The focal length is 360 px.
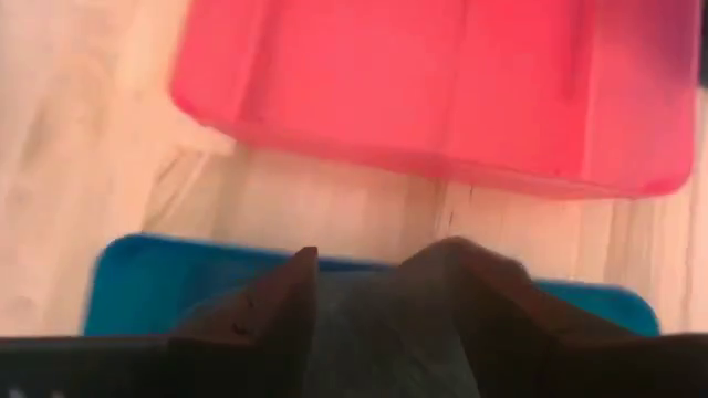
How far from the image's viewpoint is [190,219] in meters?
0.23

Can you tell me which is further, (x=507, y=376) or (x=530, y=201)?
(x=530, y=201)

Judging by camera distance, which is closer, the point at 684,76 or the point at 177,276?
the point at 177,276

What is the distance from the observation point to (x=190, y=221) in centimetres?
22.6

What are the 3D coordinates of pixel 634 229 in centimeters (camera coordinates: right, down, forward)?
(18.4, 1.8, 23.0)

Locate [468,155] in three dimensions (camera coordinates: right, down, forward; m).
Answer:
(0.076, -0.030, 0.232)

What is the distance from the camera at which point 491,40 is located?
9.49 inches

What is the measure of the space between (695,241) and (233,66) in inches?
12.51

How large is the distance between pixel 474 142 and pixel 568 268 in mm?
99

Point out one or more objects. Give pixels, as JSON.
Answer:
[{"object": "hat", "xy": [381, 331]}]

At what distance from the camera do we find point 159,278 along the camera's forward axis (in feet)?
0.60

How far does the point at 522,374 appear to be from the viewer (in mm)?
68

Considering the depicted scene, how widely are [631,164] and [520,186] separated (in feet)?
0.26

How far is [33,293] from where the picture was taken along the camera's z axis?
0.22 m

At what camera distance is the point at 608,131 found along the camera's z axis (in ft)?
0.76

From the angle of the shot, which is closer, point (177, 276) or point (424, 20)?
point (177, 276)

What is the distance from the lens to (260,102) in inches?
9.26

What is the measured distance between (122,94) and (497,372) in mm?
272
